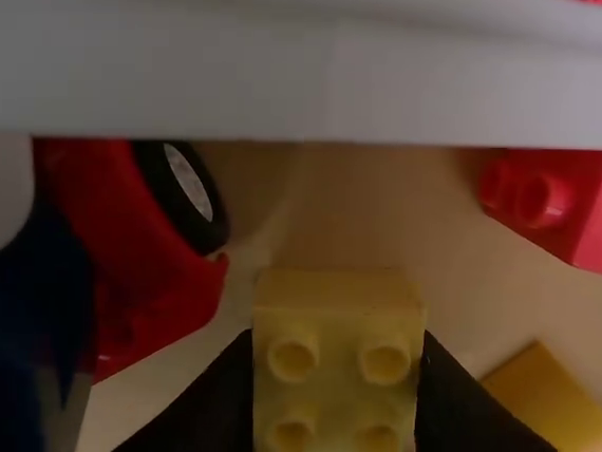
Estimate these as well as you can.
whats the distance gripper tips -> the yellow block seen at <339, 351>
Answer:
1.7 centimeters from the fingertips.
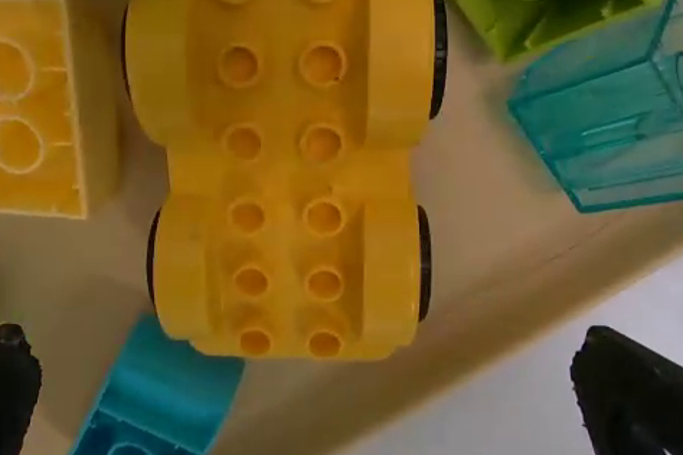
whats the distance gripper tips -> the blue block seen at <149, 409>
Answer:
7.0 centimeters from the fingertips.
